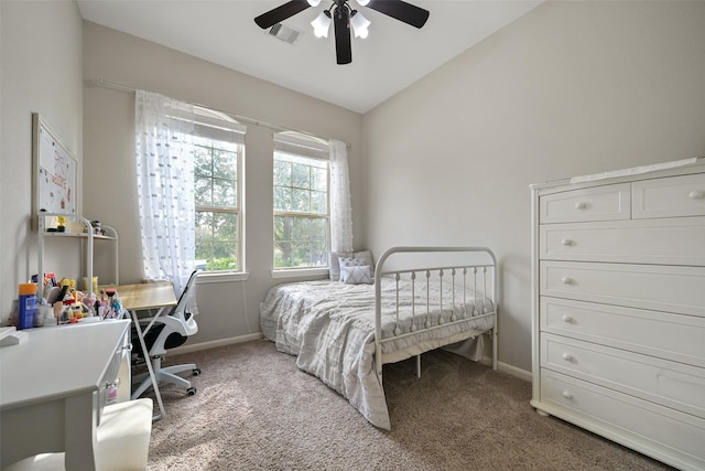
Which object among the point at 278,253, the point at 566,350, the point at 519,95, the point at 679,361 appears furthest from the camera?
the point at 278,253

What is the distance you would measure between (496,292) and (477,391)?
0.77m

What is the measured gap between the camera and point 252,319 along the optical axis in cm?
301

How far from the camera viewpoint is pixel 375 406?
62.2 inches

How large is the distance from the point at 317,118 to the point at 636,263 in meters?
3.20

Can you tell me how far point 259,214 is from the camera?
307 centimetres

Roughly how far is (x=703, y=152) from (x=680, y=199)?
0.55 metres

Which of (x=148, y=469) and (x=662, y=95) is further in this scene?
(x=662, y=95)

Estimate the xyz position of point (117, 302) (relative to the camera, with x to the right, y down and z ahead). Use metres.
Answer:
(-1.30, 0.37, 1.57)

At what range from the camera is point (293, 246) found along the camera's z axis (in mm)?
3393

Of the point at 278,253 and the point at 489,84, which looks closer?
the point at 489,84

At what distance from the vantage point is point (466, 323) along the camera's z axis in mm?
2088

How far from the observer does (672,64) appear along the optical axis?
1.57 m

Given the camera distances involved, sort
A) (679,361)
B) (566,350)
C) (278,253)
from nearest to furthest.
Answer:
(679,361)
(566,350)
(278,253)

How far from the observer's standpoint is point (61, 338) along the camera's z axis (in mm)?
975

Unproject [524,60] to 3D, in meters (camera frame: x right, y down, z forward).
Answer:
(1.33, -1.35, 2.18)

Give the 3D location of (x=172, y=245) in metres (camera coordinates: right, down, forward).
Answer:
(-1.60, 0.09, 2.50)

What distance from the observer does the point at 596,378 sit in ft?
4.79

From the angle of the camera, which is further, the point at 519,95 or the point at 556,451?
the point at 519,95

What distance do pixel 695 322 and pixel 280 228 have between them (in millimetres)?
3141

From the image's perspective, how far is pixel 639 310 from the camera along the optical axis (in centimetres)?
133

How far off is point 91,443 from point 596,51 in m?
2.97

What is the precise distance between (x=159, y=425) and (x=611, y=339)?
2.48 metres
